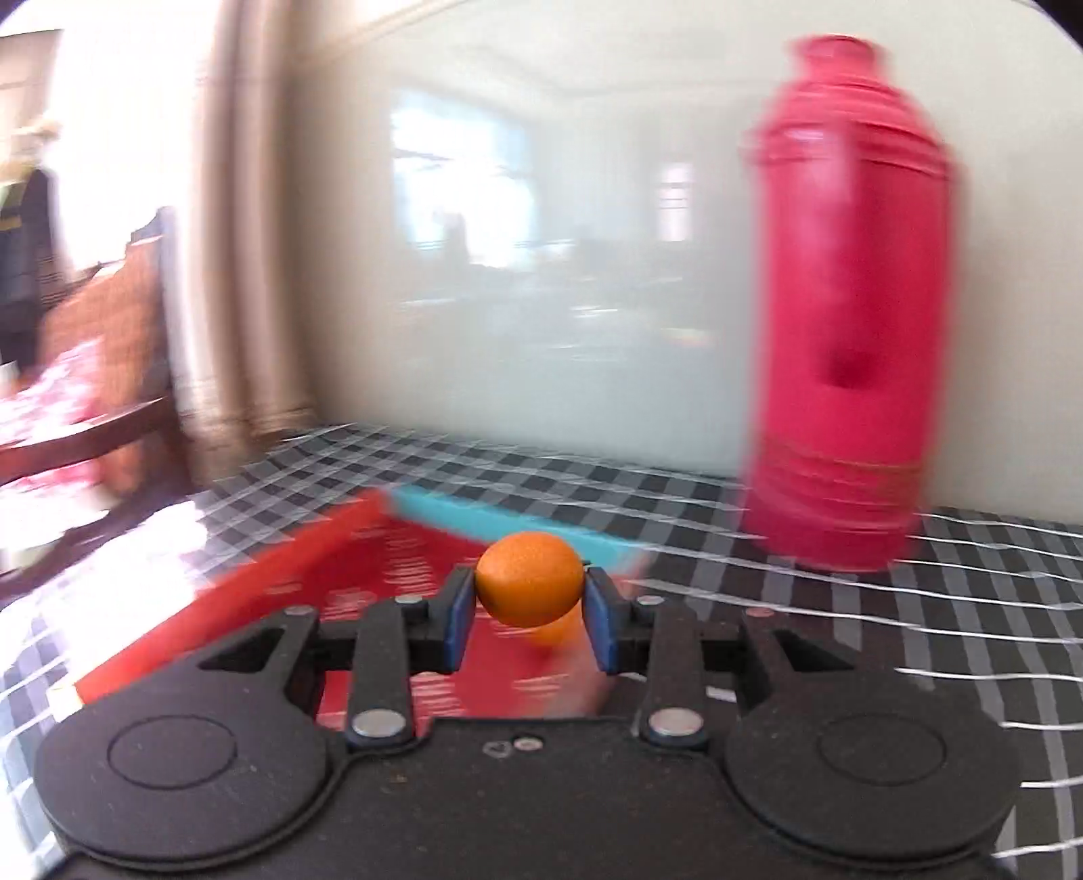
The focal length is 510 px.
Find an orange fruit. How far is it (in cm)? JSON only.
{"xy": [528, 579], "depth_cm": 11.7}
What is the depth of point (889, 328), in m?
0.23
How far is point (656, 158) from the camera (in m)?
0.39
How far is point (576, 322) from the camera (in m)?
0.48
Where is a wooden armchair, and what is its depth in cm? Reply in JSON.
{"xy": [152, 453], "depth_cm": 64.9}
